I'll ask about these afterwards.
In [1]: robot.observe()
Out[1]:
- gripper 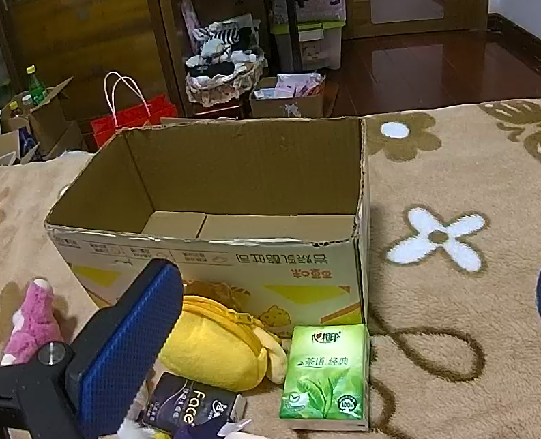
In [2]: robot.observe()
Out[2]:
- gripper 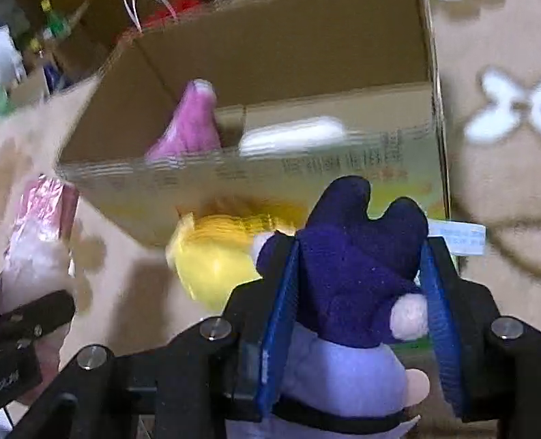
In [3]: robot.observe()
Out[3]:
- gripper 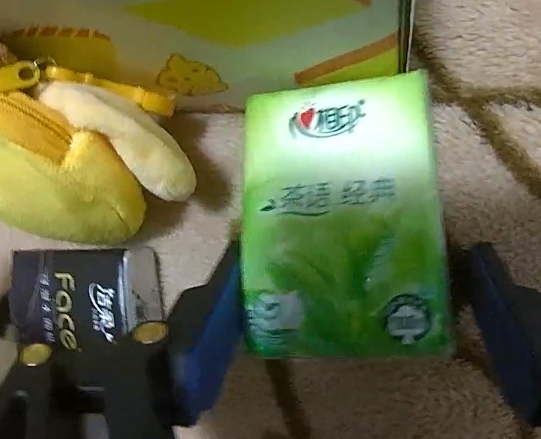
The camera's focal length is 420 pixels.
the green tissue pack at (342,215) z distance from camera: 10.1 cm.
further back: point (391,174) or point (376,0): Point (391,174).
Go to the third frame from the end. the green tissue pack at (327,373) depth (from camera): 26.2 cm.
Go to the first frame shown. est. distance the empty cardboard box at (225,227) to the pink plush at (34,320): 21.3 cm.
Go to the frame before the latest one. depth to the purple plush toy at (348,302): 10.6 cm.
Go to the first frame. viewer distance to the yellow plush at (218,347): 26.9 cm.
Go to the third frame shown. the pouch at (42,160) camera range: 9.5 cm.
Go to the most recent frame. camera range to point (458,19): 12.4 cm.
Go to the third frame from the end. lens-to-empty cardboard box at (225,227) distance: 42.6 cm.
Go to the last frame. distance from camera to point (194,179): 12.1 cm.
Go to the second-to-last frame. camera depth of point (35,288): 19.5 cm.
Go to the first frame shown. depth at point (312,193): 39.5 cm.
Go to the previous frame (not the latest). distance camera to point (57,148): 48.1 cm.
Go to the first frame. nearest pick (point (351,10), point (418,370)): Point (418,370).
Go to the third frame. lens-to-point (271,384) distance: 13.2 cm.
